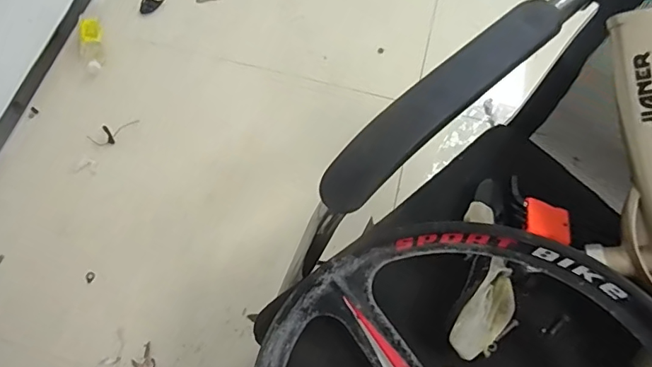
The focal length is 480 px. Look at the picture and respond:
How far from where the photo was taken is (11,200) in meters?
1.014

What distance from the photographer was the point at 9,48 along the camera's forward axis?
1059mm

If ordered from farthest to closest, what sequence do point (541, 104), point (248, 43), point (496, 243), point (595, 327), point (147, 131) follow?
point (248, 43), point (147, 131), point (541, 104), point (595, 327), point (496, 243)

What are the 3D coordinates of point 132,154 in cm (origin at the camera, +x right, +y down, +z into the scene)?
(-46.5, -6.8, 111.9)

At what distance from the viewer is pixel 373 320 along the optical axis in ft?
1.576

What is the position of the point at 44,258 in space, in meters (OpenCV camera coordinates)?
(-0.607, 0.161, 0.977)

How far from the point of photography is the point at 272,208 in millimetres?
1021

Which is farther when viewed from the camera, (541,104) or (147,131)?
(147,131)

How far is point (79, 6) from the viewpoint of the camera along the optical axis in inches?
49.96

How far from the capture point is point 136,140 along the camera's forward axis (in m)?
1.135

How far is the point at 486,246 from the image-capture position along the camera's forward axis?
0.460 meters

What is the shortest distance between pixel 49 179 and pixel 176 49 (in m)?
0.470

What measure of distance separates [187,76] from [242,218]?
1.477ft

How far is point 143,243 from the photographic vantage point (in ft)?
3.327

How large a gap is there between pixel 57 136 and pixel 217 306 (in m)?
0.567

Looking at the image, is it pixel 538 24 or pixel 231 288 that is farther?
pixel 231 288

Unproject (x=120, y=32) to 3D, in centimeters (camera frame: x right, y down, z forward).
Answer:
(-54.5, -39.6, 124.9)

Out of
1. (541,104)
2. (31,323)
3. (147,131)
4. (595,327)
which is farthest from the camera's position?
(147,131)

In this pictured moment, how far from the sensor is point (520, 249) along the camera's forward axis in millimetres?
451

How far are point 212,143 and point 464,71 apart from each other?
33.32 inches

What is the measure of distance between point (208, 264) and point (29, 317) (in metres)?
0.376

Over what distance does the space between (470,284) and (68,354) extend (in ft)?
2.628

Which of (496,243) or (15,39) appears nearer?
(496,243)
